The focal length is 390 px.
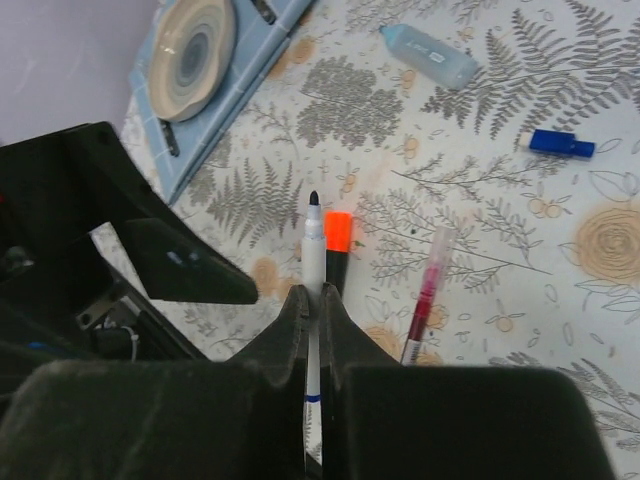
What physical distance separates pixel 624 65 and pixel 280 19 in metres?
0.306

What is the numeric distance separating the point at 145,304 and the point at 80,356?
43.9cm

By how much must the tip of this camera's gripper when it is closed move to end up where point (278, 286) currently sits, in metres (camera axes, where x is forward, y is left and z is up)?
(0.232, 0.039, -0.022)

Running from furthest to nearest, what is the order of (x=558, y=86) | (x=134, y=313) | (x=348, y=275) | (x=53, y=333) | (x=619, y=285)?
1. (x=134, y=313)
2. (x=348, y=275)
3. (x=558, y=86)
4. (x=619, y=285)
5. (x=53, y=333)

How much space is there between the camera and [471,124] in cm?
27.8

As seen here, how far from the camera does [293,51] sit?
416 millimetres

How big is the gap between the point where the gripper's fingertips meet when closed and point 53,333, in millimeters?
96

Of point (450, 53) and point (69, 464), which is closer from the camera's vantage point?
point (69, 464)

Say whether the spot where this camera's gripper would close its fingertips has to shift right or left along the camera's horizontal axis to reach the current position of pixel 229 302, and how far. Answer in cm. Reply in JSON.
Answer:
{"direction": "left", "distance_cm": 4.6}

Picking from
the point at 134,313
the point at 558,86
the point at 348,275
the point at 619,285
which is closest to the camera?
the point at 619,285

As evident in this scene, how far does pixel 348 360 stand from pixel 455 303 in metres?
0.208

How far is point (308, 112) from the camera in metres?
0.388

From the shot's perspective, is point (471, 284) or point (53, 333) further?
point (471, 284)

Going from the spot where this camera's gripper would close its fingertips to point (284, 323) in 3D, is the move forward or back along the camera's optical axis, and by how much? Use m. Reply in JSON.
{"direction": "back", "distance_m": 0.046}

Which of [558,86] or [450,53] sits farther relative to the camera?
[450,53]

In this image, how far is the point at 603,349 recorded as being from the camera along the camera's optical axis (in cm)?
21.2

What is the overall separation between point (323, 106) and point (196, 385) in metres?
0.372

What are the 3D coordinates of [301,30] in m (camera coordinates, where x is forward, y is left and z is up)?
(0.412, 0.020, 0.226)

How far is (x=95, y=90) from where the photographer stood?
2.210 ft

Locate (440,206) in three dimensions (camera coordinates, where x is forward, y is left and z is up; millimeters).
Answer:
(285, -87, 28)

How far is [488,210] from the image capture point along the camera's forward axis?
0.862 ft

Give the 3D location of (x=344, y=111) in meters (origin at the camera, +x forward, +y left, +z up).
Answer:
(0.358, -0.022, 0.121)

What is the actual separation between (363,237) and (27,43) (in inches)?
24.83

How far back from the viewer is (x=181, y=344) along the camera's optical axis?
1.564ft

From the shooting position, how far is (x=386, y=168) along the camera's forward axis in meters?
0.319

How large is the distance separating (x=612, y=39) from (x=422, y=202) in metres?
0.146

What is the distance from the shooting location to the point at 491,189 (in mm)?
263
